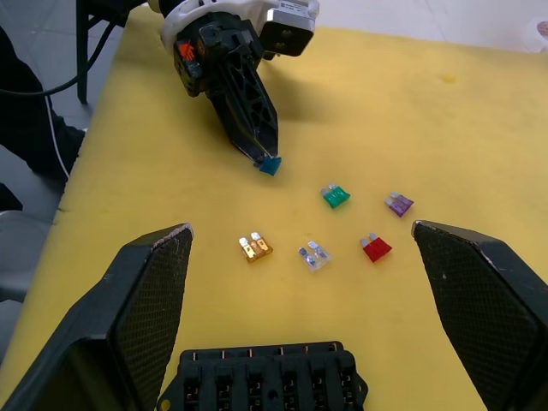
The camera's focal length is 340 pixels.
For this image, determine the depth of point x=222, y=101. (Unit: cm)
That's 26.2 centimeters.
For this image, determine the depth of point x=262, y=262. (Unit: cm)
That's 23.1 centimeters.
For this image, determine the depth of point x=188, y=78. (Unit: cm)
That's 24.4 centimeters.
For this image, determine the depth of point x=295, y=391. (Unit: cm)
That's 16.5 centimeters.
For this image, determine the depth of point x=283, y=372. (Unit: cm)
That's 16.6 centimeters.
